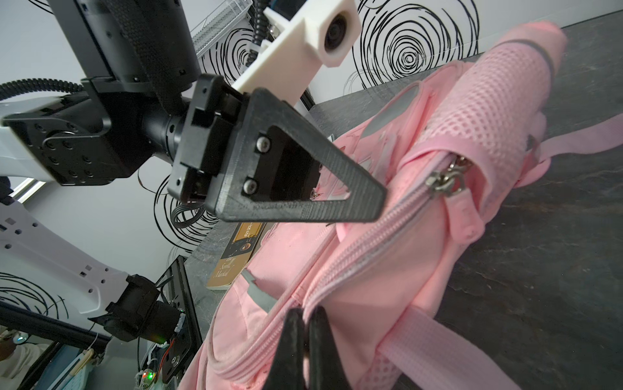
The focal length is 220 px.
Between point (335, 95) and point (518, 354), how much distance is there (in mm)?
797

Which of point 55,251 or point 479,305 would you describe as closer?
point 479,305

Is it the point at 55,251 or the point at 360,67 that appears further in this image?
the point at 360,67

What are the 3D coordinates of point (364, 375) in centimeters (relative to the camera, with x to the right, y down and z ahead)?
(2.6, 7.3, 9.4)

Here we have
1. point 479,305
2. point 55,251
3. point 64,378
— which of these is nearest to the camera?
point 479,305

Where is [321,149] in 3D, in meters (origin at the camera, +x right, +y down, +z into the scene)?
(0.008, -0.020, 0.106)

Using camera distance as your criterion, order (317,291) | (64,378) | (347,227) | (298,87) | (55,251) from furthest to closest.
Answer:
(64,378), (55,251), (298,87), (347,227), (317,291)

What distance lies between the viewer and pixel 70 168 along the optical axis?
172 mm

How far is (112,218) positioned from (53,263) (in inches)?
14.84

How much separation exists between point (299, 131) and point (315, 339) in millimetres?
82

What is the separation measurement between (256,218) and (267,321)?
0.192 feet

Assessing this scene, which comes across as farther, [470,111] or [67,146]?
[67,146]

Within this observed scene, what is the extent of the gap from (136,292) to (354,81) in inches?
30.26

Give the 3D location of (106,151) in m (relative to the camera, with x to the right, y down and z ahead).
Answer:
(-0.146, -0.029, 0.162)

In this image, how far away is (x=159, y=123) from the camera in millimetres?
164

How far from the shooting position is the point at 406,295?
0.098 m

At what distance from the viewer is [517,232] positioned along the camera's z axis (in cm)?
21.2

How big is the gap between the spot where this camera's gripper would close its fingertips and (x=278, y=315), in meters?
0.033

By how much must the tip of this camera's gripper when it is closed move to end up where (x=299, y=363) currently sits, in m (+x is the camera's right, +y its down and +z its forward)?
(0.000, -0.004, -0.030)

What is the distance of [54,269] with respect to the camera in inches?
12.07

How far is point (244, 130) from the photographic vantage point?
11.1 centimetres

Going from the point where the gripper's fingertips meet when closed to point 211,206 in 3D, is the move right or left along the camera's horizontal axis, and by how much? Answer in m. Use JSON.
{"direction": "left", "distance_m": 0.048}

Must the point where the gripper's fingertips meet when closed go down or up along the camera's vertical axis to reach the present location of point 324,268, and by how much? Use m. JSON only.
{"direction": "up", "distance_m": 0.022}

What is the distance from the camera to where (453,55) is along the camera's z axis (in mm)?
488

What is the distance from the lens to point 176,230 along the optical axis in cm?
71.9

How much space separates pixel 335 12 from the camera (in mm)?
121

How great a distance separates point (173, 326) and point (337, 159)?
1.668ft
